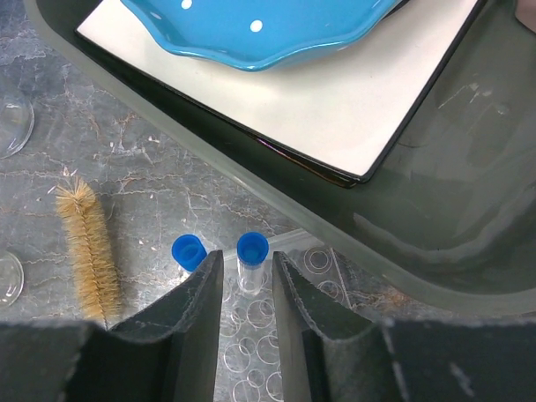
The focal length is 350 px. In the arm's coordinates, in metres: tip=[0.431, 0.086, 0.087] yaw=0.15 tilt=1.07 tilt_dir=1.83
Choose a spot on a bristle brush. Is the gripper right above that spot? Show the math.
Bristle brush: at (78, 206)
Where the gripper would land: (247, 260)
Error right in the picture ~ -0.124 m
Error up in the picture ~ 0.039 m
Picture right, in the arm's axes = (cos(yaw), sin(yaw)) = (cos(0.15), sin(0.15)) = (0.989, 0.149)
Picture up, in the arm's axes = (-sin(yaw), cos(yaw)) = (-0.149, 0.989)
Move = error right * picture right + error up * picture up = -0.124 * (0.989, 0.149) + 0.039 * (-0.149, 0.989) = (-0.128, 0.020) m
New position = tip + move = (0.431, 0.086) + (-0.128, 0.020) = (0.303, 0.106) m
Length of the move = sqrt((-0.128)**2 + 0.020**2) = 0.130 m
Lined up (within 0.02 m)? 0.130 >= 0.02, so no
